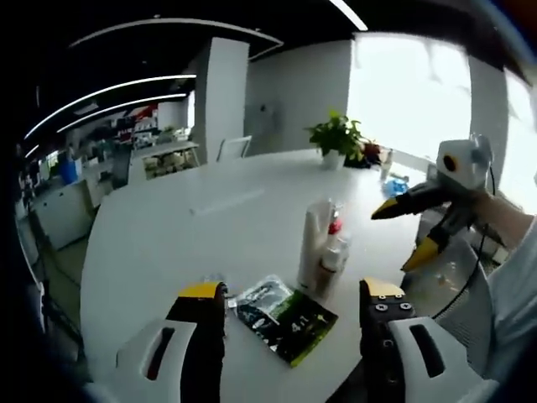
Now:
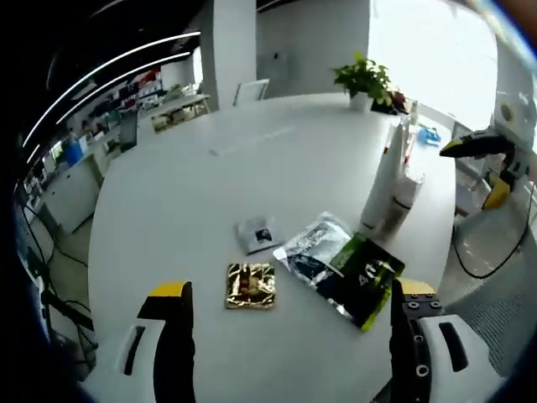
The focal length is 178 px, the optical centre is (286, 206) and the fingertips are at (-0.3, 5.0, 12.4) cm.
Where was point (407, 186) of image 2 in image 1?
[328, 255]
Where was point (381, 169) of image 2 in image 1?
[304, 242]
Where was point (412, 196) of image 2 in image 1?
[335, 262]
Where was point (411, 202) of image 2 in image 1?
[336, 266]
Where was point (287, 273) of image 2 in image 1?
[236, 318]
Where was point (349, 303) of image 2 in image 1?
[281, 345]
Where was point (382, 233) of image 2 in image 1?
[317, 291]
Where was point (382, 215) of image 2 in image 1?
[313, 277]
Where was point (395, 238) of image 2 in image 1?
[329, 295]
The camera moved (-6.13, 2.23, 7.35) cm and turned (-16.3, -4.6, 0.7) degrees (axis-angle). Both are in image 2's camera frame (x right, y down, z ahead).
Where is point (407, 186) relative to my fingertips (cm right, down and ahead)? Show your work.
Match in image 1: (328, 255)
Lens distortion: too large to triangulate
Depth ≈ 17.5 cm
Right of the camera ≈ 14.3 cm
Down from the camera ≈ -2.4 cm
Offset = (right, down, depth) - fingertips = (14.3, -2.4, 17.5) - (-0.3, 5.0, 12.4) = (14.6, -7.4, 5.1) cm
Would the fingertips close on that exact spot? no
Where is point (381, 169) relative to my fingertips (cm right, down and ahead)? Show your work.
Match in image 1: (304, 242)
Lens distortion: too large to triangulate
Depth ≈ 17.5 cm
Right of the camera ≈ 10.5 cm
Down from the camera ≈ -4.2 cm
Offset = (right, down, depth) - fingertips = (10.5, -4.2, 17.5) - (-0.3, 5.0, 12.4) = (10.8, -9.2, 5.1) cm
Would the fingertips close on that exact spot? no
